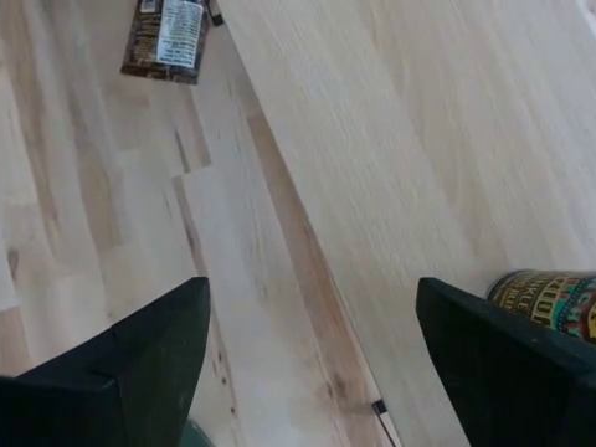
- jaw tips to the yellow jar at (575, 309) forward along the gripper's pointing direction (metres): 0.030
